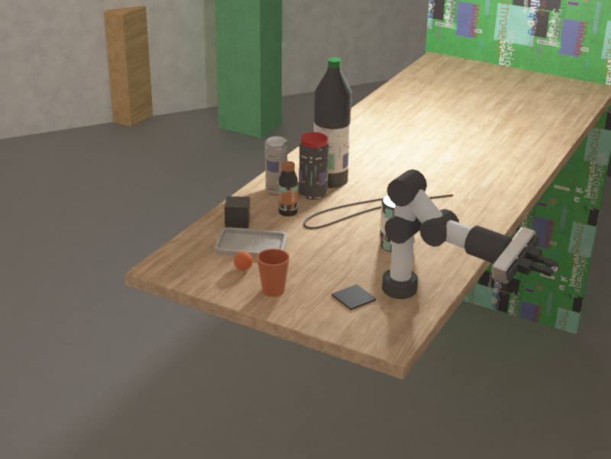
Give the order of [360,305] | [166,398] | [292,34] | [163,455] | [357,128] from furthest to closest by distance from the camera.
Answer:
[292,34] → [166,398] → [163,455] → [357,128] → [360,305]

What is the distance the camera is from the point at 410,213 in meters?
1.878

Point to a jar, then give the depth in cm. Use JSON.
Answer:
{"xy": [313, 165], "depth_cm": 227.7}

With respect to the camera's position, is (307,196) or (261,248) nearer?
(261,248)

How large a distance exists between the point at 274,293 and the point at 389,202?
332 millimetres

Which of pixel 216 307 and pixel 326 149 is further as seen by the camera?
pixel 326 149

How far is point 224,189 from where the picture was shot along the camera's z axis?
440.3 centimetres

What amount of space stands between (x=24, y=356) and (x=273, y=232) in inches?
58.78

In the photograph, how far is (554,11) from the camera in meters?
3.012

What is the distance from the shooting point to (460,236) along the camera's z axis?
1831mm

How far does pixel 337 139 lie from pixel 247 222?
0.312 meters

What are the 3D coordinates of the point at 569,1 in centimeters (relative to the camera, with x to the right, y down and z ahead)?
(80.4, -69.5, 297.7)

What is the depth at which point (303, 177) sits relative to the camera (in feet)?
7.552

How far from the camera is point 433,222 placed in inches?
72.71

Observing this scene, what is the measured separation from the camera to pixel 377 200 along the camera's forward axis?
2.326 metres

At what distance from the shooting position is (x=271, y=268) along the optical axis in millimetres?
1916

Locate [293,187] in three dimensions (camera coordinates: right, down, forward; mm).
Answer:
(-27, -95, 2220)

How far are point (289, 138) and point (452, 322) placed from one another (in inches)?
67.55
